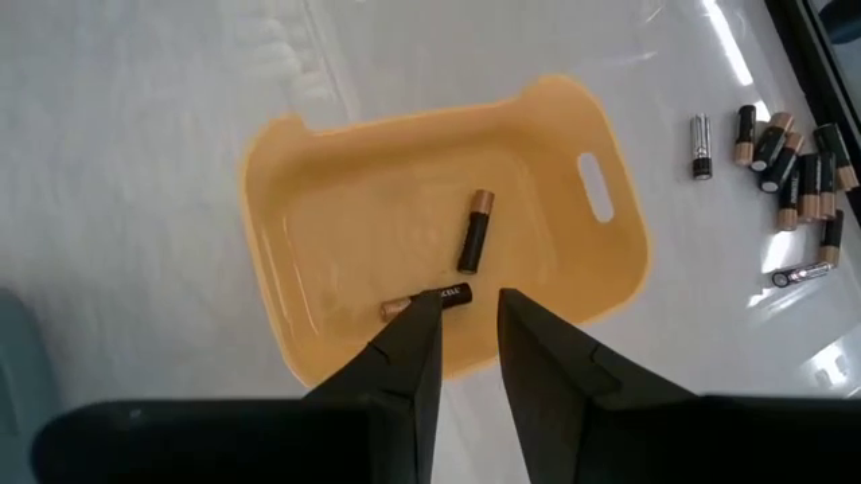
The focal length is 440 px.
how far is the orange tray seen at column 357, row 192 in front of gripper along the direction its pointing
Give it in cm. Tell me briefly.
Close to 11 cm.
How far apart are the fingertips and the dark cylindrical battery seen at column 482, row 199? Give it in cm. Tell me briefly.
Close to 12 cm.
What planar move lines the claw up with the orange tray, no forward motion? Give it in cm. Tell me briefly.
Roughly 4 cm left and 0 cm up.
